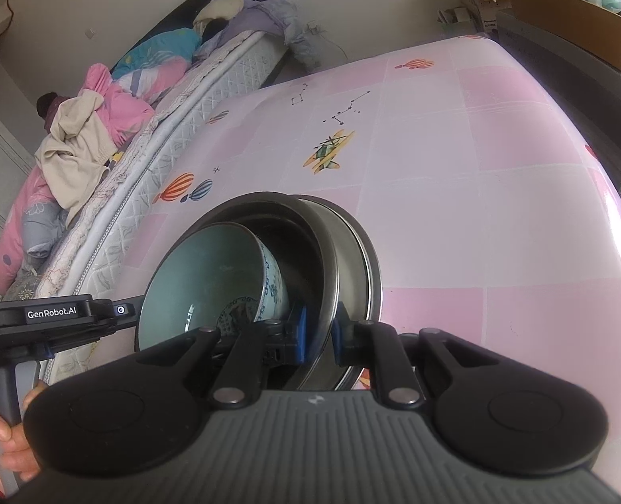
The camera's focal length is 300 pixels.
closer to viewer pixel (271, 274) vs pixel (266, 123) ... pixel (271, 274)
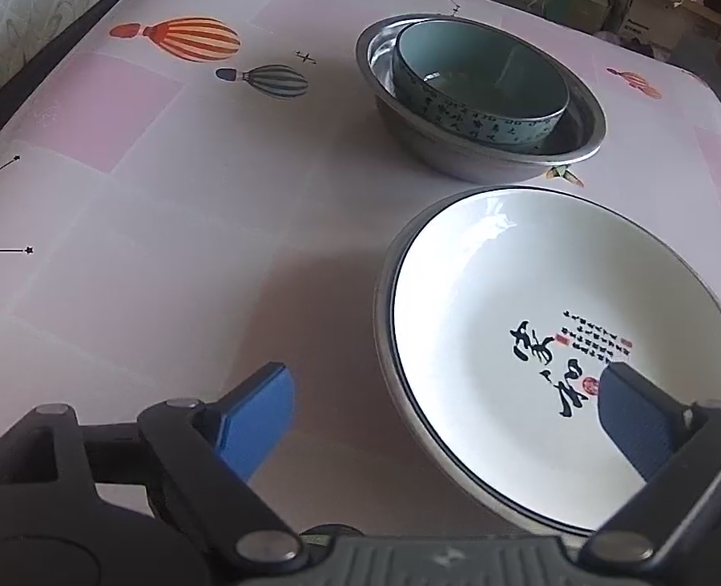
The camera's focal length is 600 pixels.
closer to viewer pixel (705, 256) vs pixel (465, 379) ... pixel (465, 379)
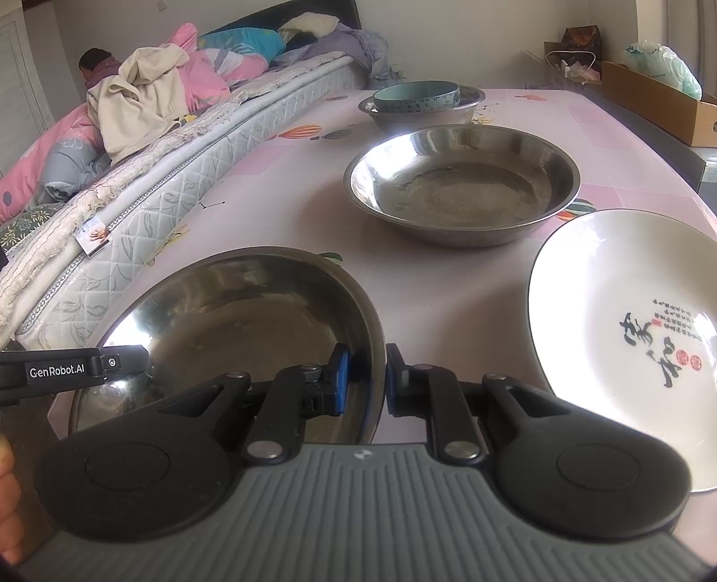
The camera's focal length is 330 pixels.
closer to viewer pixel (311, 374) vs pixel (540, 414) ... pixel (540, 414)
